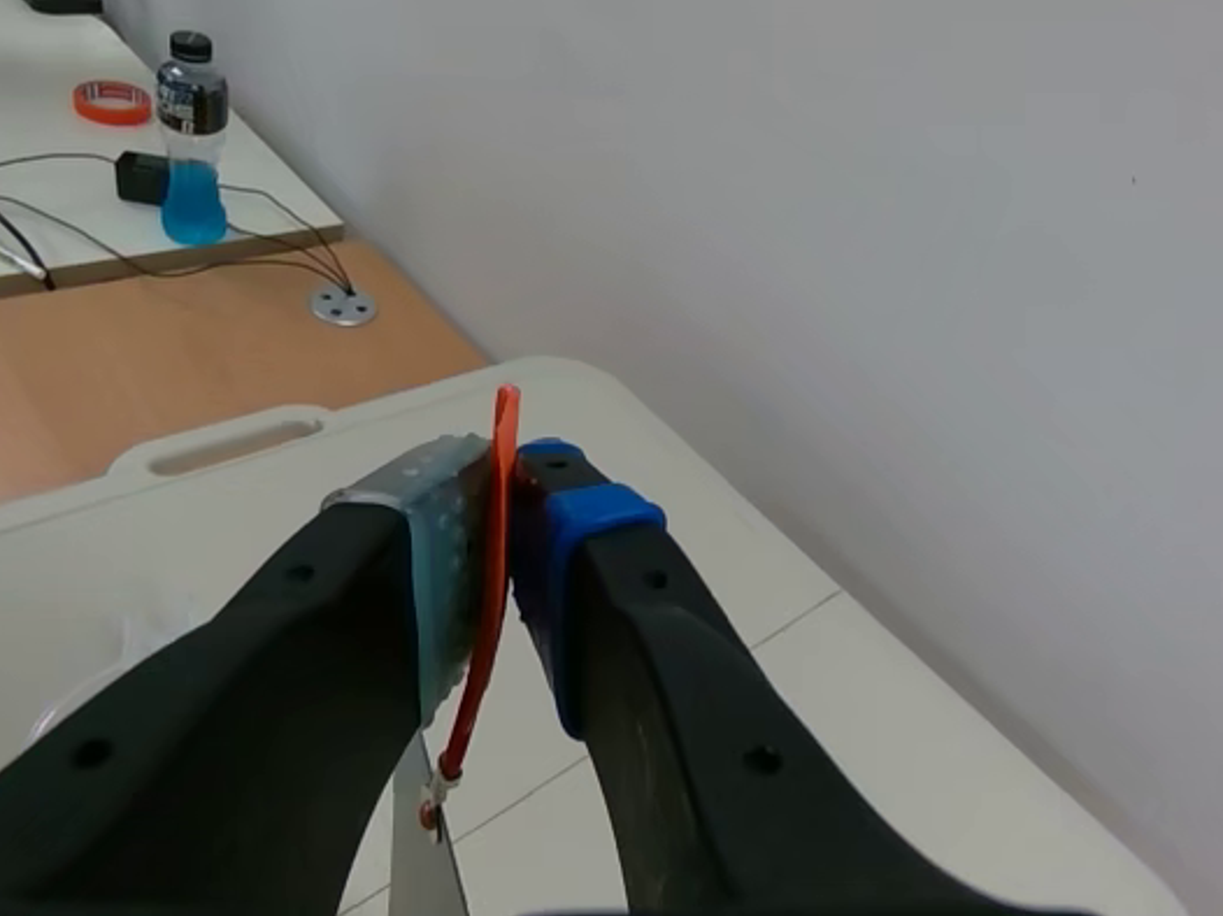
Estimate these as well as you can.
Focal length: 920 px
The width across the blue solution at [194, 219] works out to 6.1 cm.
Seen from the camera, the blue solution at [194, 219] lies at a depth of 100.4 cm.
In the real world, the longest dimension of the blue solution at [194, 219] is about 9.0 cm.
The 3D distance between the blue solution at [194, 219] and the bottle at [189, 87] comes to 15.6 cm.
